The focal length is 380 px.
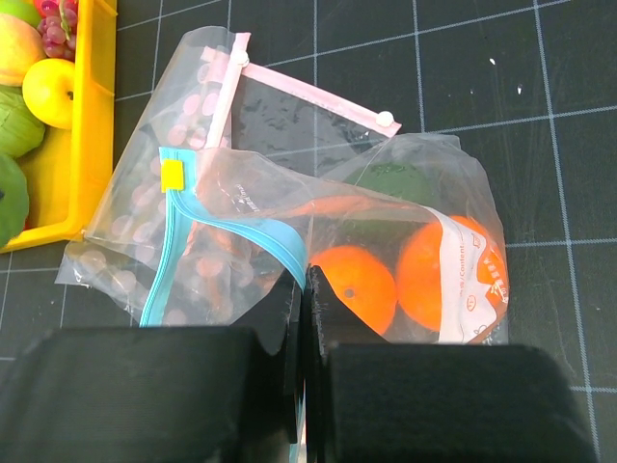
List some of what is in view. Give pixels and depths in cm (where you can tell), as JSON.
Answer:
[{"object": "zip-top bag", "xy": [387, 207]}, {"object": "zipper", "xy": [253, 231]}, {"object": "yellow tray", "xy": [92, 145], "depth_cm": 41.8}]

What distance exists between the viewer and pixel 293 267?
12.7 cm

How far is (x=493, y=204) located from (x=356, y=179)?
0.384ft

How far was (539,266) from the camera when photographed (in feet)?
0.975

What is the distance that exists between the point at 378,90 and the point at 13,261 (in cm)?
49.8

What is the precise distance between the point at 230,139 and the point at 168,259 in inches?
9.87

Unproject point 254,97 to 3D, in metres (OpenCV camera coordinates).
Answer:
(-0.061, -0.146, 0.413)

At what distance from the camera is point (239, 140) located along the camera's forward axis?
0.409 m

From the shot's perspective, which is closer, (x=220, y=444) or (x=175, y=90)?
(x=220, y=444)

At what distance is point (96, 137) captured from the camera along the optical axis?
0.429 meters

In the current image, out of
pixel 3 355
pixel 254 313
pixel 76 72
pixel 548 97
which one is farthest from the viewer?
pixel 3 355

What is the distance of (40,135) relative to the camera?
481mm

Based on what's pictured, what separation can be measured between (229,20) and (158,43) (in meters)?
0.103

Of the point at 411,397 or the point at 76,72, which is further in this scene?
the point at 76,72

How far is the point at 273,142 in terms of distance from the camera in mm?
396

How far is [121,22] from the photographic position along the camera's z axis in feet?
1.661

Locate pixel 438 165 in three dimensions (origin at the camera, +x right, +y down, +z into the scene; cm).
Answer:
(11.0, -5.7, 32.5)

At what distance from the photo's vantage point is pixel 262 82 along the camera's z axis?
0.412 meters
